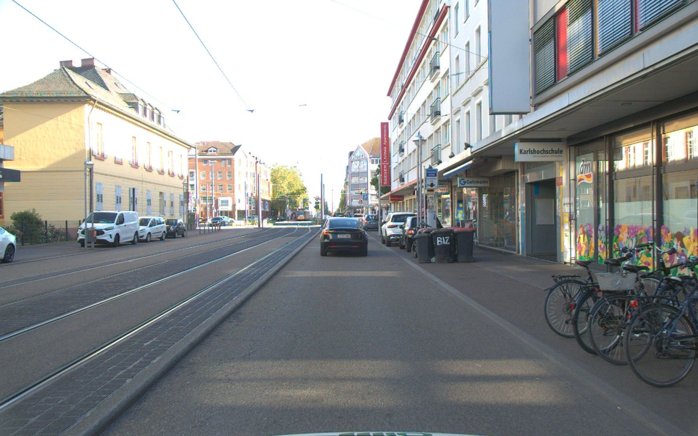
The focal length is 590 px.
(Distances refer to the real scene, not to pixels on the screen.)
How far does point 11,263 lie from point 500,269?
1779cm

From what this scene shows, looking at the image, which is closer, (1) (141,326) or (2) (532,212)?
(1) (141,326)

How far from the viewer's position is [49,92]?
125 feet

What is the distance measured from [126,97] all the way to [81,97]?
47.7 feet

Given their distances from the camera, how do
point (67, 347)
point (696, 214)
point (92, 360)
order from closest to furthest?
point (92, 360) < point (67, 347) < point (696, 214)

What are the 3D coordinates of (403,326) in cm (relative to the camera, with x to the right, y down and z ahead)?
(68, 149, 822)

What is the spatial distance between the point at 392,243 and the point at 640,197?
16.3 meters

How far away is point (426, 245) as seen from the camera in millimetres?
19250

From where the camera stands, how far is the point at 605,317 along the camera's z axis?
619cm

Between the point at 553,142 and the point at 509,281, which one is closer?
the point at 509,281

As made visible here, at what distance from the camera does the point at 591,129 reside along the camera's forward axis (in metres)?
14.6

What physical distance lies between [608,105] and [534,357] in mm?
7105

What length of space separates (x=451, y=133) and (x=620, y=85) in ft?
78.1

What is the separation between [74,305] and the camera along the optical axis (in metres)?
9.56

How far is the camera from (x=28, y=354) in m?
6.28

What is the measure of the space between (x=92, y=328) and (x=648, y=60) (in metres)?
8.84

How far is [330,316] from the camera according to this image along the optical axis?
898 cm

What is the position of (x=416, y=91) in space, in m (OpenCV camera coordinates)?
(5.19, -9.81, 49.11)

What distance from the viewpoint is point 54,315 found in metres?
8.80

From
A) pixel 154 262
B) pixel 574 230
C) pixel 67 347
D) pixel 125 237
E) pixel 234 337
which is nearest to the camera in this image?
pixel 67 347

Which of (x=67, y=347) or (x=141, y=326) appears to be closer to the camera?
(x=67, y=347)

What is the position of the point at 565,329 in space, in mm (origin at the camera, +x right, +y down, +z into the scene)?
(2689, 1400, 7483)

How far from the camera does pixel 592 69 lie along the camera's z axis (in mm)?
14665
